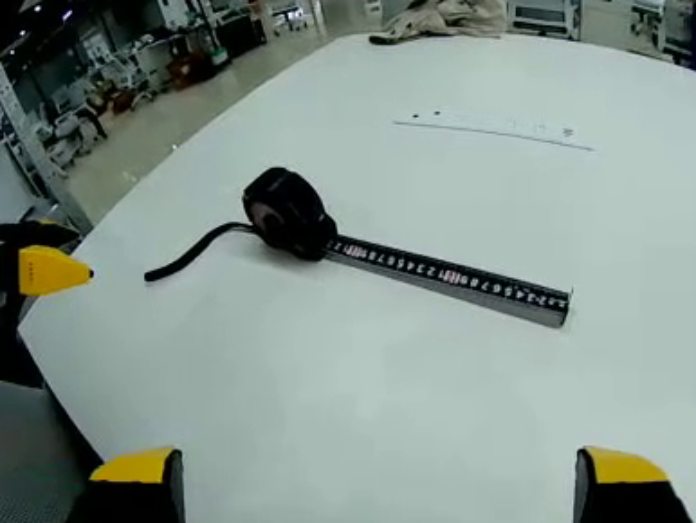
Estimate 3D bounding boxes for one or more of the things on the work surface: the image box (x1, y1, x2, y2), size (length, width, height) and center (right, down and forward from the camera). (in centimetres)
- black tape measure: [144, 168, 572, 326], [41.8, 9.6, 8.3], [-2.0, -1.5, 33.8] cm

